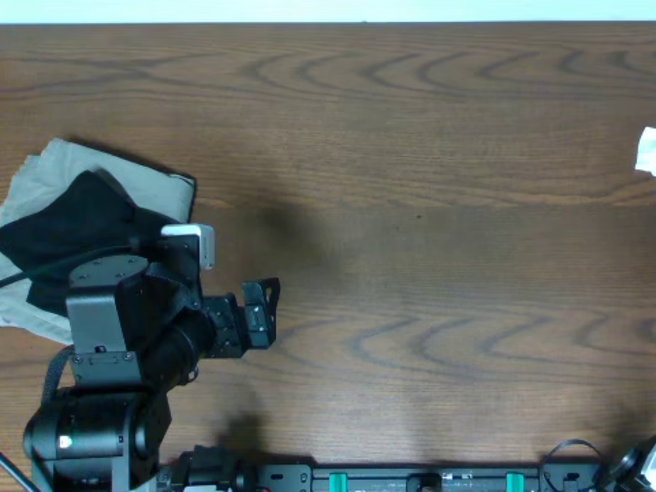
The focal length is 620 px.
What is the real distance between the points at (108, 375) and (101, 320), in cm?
4.7
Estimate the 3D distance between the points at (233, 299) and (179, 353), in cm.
6.8
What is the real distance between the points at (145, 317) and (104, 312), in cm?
3.9
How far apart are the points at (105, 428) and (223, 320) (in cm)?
16.7
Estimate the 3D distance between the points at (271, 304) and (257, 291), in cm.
5.6
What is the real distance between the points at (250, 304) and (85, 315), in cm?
16.9
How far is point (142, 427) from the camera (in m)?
0.435
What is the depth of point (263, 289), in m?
0.587
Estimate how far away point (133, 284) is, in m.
0.471
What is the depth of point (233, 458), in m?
0.704
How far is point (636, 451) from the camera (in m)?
0.712
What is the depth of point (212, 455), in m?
0.710
